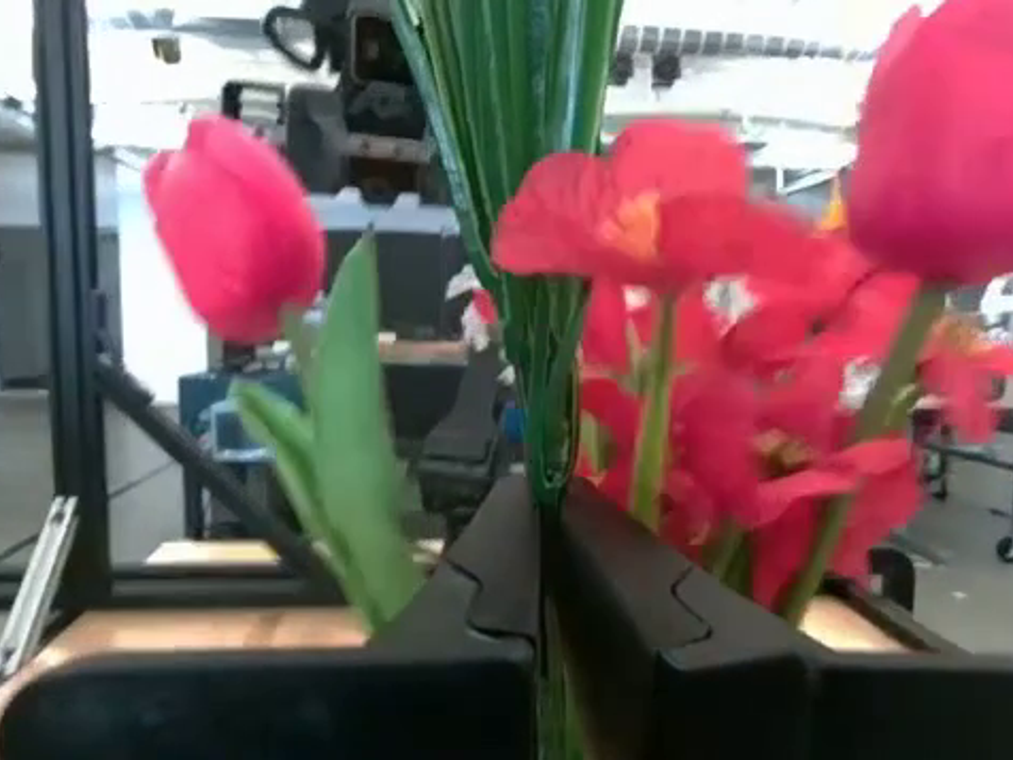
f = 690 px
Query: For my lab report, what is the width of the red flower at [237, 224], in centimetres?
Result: 2.8 cm.
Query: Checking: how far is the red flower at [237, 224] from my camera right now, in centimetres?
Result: 12.9 cm.
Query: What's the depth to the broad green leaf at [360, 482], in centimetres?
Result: 12.6 cm.
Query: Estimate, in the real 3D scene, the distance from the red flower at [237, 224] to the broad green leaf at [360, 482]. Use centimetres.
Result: 5.3 cm.
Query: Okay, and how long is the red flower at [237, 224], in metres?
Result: 0.042 m.
